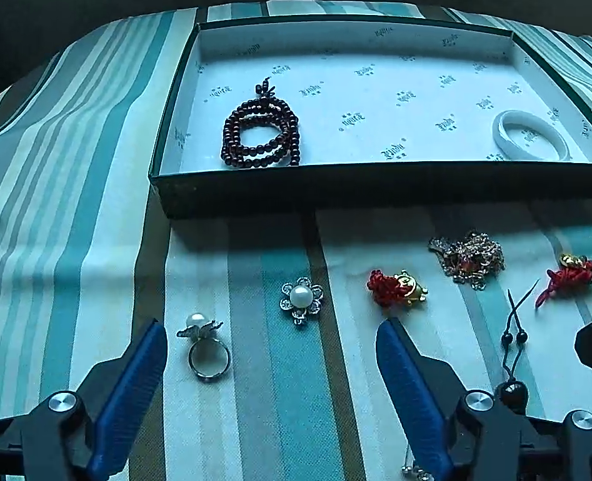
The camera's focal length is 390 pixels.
pixel <152, 203> depth from viewpoint: 21.8 cm
pixel <137, 25>-pixel <197, 445> closer to camera: pixel <197, 445>
viewer distance to pixel <28, 314>: 17.0 cm
camera proximity pixel <518, 26> vs pixel <176, 458>: pixel <176, 458>
pixel <195, 254> distance from lens: 19.5 cm
